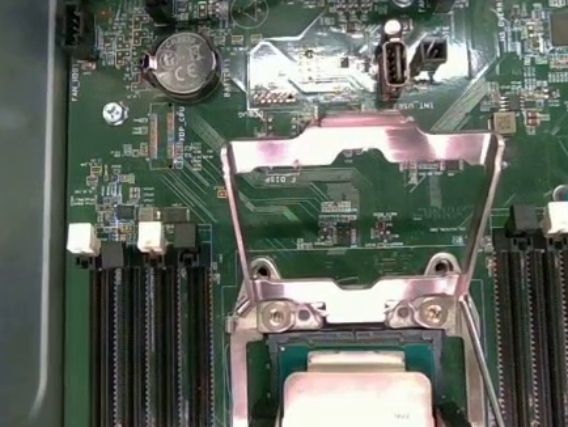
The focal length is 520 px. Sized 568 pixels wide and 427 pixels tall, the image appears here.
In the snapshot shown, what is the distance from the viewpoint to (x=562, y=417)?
154mm

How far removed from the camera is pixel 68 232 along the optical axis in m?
0.149

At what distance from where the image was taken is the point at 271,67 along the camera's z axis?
0.164 meters

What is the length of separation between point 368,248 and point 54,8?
4.94 inches

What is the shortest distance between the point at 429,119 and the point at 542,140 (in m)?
0.036

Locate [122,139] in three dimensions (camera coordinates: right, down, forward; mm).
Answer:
(-52, -24, 166)

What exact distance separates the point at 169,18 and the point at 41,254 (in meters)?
0.083

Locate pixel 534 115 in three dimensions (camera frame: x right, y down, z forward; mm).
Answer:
(79, -31, 159)

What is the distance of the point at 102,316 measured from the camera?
0.532 ft

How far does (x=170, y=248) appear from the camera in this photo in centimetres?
15.7

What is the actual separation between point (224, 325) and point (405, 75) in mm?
93

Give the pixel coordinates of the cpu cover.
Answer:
(359,130)

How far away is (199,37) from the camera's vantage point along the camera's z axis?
159mm

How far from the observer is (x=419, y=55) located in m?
0.156

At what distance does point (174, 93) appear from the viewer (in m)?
0.161
